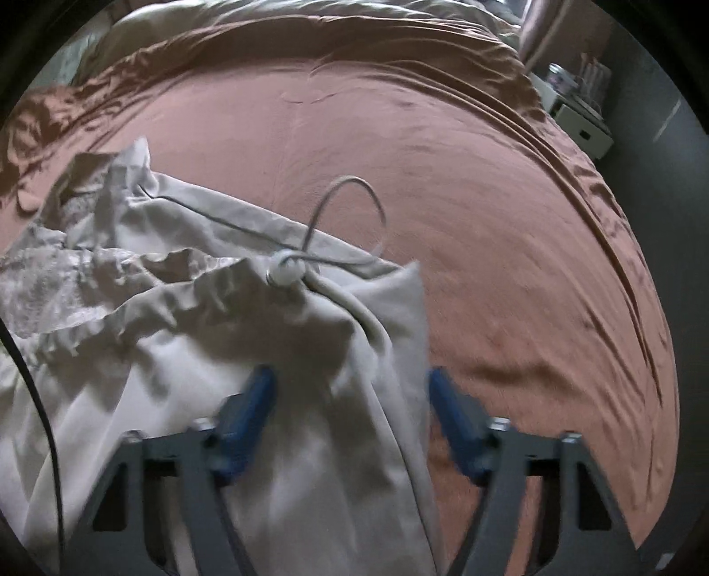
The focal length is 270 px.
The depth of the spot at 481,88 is 363 mm.
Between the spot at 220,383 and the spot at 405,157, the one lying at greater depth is the spot at 405,157.
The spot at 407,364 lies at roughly 170 mm from the camera.
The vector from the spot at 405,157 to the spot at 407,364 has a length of 226 mm.
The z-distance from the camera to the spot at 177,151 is 262 mm.
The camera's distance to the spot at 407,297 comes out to 188 mm.
